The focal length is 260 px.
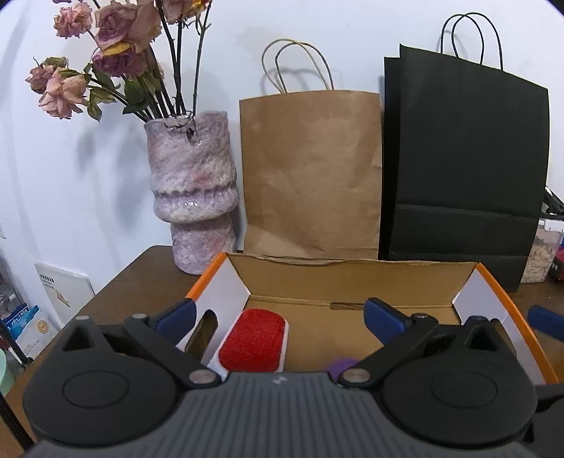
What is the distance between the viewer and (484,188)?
0.863 ft

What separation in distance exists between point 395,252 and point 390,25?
1.156 feet

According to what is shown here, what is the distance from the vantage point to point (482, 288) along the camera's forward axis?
0.241 meters

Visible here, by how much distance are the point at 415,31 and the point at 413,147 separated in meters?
0.226

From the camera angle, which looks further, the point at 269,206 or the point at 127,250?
the point at 127,250

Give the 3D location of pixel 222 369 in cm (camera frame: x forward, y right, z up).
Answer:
(16.7, -4.2, -9.5)

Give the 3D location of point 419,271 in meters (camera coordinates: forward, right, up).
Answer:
(0.285, 0.167, -0.043)

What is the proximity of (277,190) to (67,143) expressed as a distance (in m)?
0.571

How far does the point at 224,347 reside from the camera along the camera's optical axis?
0.624 ft

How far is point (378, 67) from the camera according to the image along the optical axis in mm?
322

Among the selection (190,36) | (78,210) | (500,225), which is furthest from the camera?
(78,210)

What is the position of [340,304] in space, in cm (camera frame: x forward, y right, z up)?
(32.3, 7.6, -8.9)

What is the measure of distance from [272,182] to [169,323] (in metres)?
0.295

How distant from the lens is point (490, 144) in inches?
9.48

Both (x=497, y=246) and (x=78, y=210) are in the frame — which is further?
(x=78, y=210)

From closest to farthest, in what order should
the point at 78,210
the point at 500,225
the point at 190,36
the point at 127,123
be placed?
the point at 500,225 → the point at 190,36 → the point at 127,123 → the point at 78,210

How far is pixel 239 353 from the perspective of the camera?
0.616 feet

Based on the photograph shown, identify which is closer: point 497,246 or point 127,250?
point 497,246

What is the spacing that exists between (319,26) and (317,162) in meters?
0.229

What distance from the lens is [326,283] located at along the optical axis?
0.314 metres

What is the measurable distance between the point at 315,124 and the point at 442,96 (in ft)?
0.567

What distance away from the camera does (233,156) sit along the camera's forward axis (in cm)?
41.1

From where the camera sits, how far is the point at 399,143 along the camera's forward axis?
0.901ft
